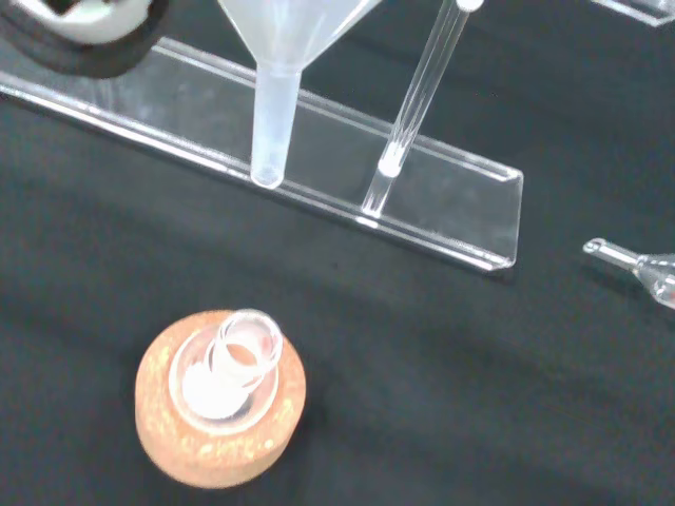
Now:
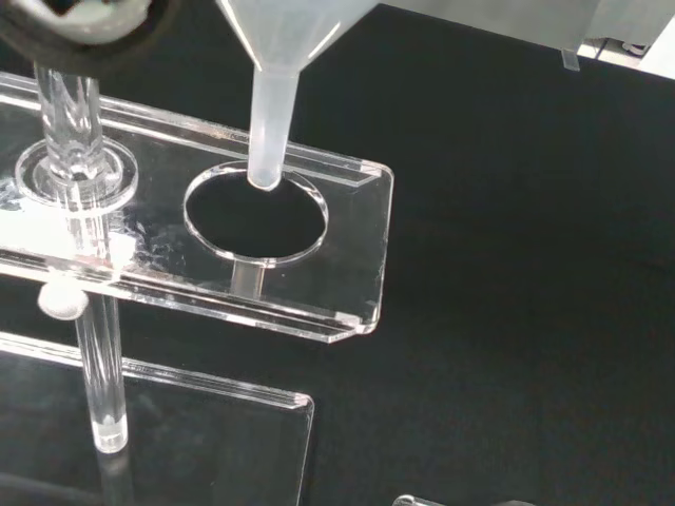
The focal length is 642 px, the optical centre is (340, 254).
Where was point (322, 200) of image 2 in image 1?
out of view
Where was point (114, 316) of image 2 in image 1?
[456, 42]
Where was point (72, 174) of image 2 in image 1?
out of view
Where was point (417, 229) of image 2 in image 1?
[588, 84]
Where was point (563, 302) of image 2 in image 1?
out of view
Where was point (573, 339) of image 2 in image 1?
out of view
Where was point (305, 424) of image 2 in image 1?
[516, 190]
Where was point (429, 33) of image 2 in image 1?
out of view
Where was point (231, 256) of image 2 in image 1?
out of view
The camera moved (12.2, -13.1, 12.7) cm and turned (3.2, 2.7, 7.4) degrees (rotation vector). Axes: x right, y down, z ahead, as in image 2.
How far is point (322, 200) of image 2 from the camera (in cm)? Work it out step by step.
In image 1: out of view, so can't triangulate
Depth by eye ≈ 21.3 cm
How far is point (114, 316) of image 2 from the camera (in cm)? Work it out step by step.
In image 1: (456, 42)
Lens distortion: small
With the camera's turn undone = (456, 42) rotated by (-3.2, -2.7, -7.4) degrees = (398, 71)
Parallax in x = 398 − 114 = 284 px
Pixels from centre = 398 − 340 = 58 px
Depth = (focal length × move right − pixels from centre × move ahead) ÷ parallax = (642 × 12.2 − 58 × 12.7) ÷ 284 = (7832.4 − 736.6) ÷ 284 = 7095.8 ÷ 284 = 25.0 cm
